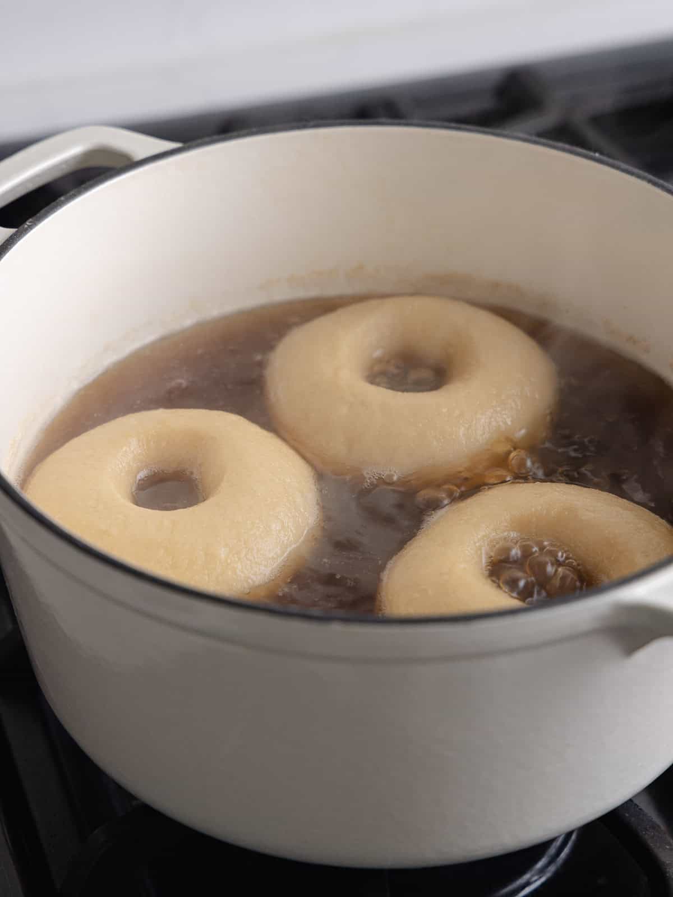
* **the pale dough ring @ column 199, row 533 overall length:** 9.8cm
